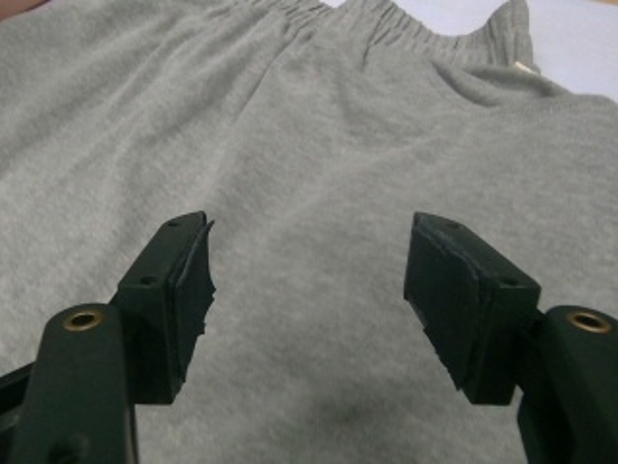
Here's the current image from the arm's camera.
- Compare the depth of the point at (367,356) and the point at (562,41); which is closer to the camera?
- The point at (367,356) sits closer.
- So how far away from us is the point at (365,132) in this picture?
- Roughly 0.218 meters.
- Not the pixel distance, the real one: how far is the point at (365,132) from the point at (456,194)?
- Best guess: 0.063 meters.
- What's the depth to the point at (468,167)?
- About 0.187 meters from the camera.
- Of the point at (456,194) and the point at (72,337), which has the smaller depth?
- The point at (72,337) is closer.
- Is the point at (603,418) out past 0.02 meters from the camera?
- yep
